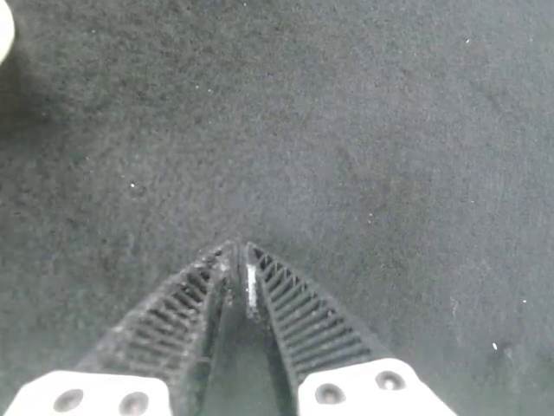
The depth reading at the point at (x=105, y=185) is 5.4 in.
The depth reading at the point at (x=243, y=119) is 6.2 in.
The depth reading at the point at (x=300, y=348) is 3.5 in.
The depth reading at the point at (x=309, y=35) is 6.8 in.
